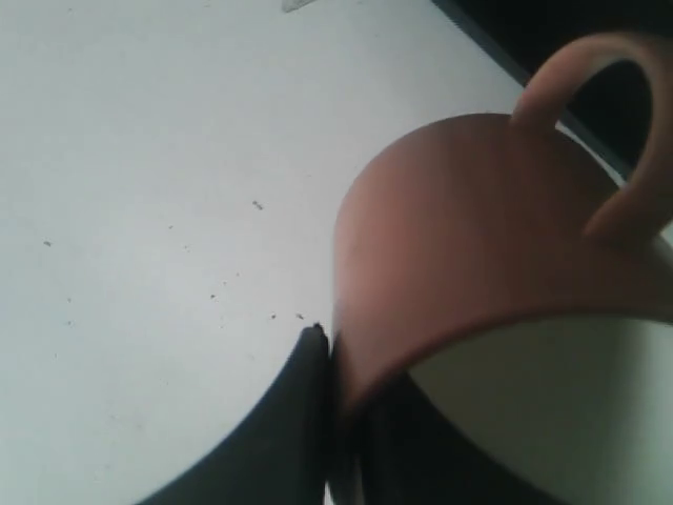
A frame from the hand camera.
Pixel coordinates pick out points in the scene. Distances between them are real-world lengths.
Distance, the spot at pixel (45, 170) to the spot at pixel (604, 262)?

328 mm.

How far away does the spot at pixel (45, 170) sit from the point where this was shot?

322 mm.

what depth is the spot at pixel (372, 477) at

67 mm.

In this picture, how far from the camera is the spot at pixel (604, 262)?

82 mm.

Tell me which of the spot at pixel (101, 318) and the spot at pixel (490, 237) sits nearer to the lens.

The spot at pixel (490, 237).

i need the depth for the spot at pixel (296, 357)

99 mm.

